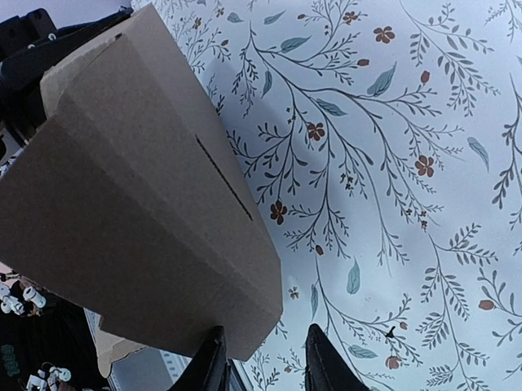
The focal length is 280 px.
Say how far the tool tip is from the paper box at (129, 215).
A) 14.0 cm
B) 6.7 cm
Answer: B
